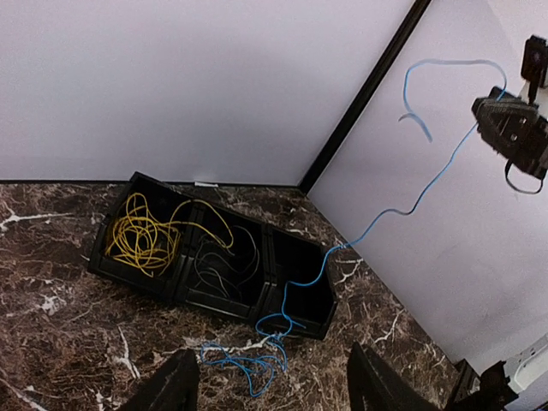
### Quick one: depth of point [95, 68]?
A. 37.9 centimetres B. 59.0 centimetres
A. 37.9 centimetres

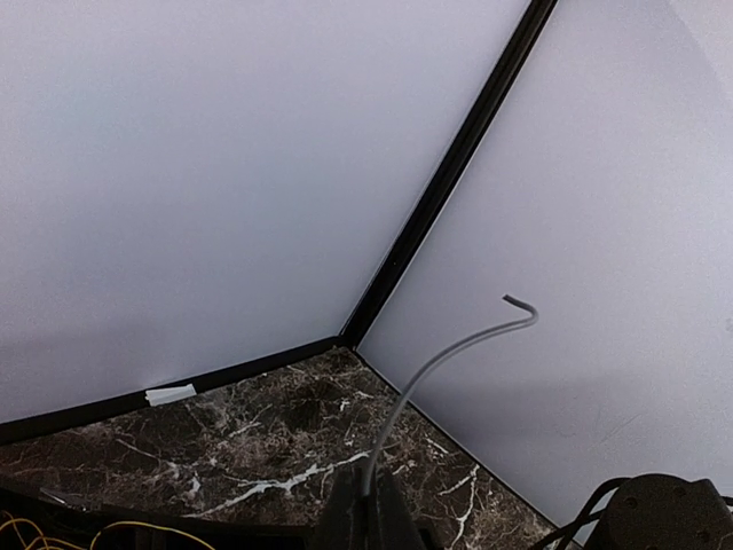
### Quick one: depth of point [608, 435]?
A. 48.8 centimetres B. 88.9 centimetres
A. 48.8 centimetres

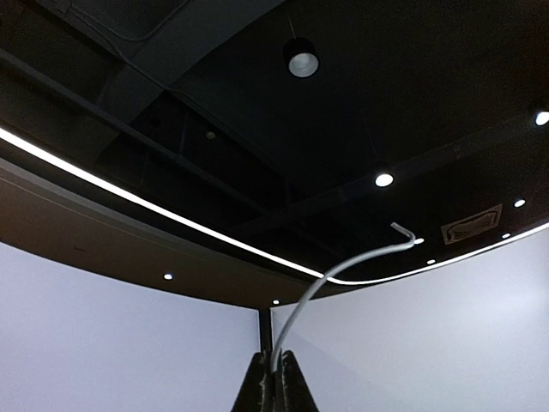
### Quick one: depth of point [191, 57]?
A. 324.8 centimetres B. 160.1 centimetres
B. 160.1 centimetres

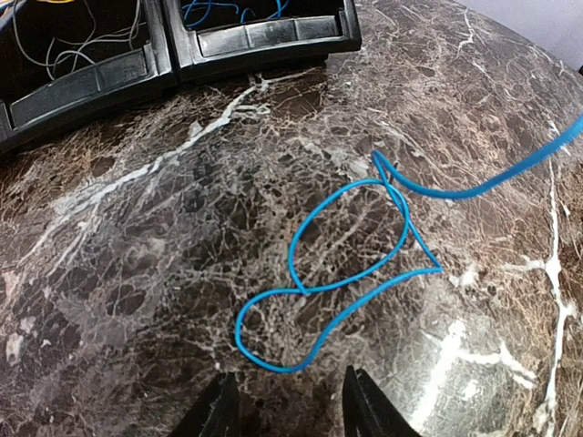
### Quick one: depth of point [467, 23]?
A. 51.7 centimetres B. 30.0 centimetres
B. 30.0 centimetres

